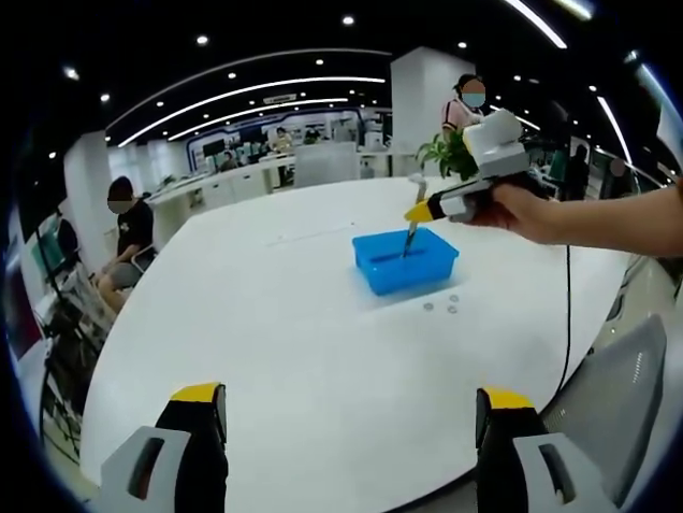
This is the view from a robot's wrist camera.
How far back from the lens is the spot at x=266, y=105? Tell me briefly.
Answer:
The distance from the camera to the spot at x=266, y=105 is 4147 mm.
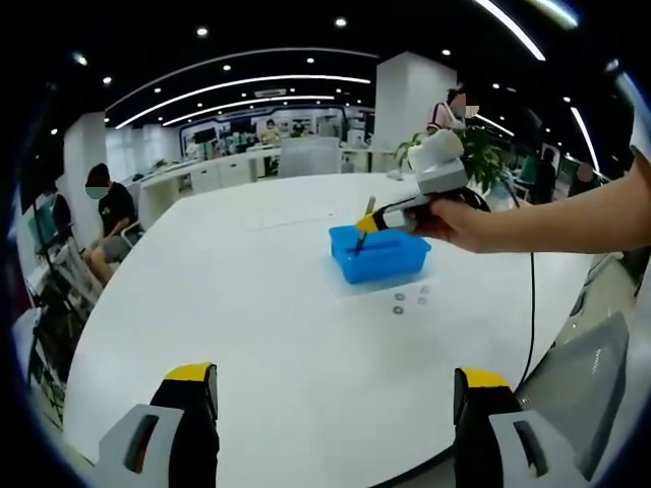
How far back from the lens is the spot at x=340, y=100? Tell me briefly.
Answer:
The distance from the camera to the spot at x=340, y=100 is 4219 mm.
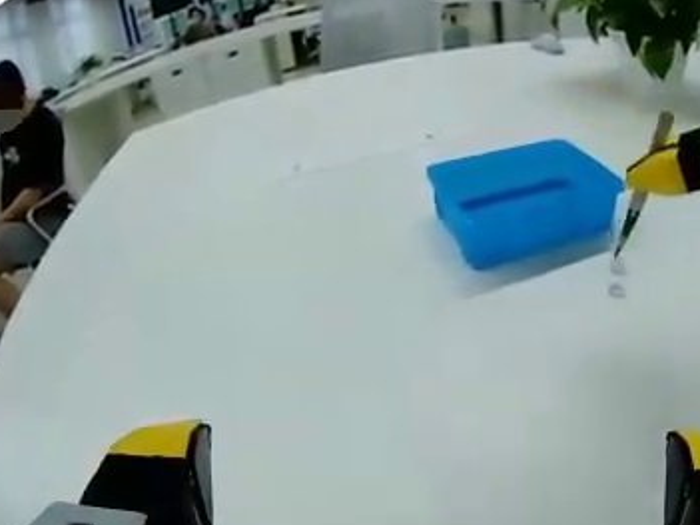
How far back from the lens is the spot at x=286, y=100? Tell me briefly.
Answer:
The distance from the camera to the spot at x=286, y=100 is 897 mm.
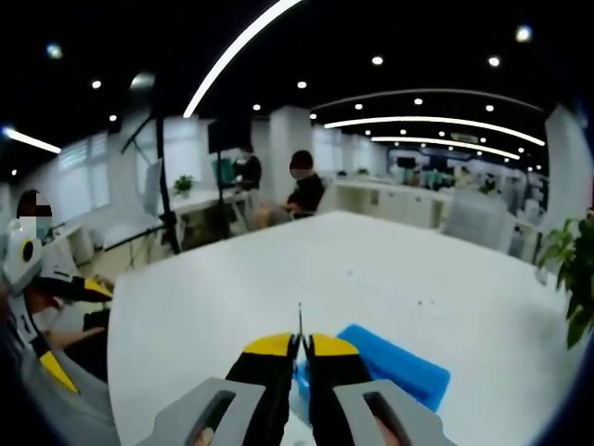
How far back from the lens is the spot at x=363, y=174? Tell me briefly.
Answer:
The distance from the camera to the spot at x=363, y=174 is 4749 mm.
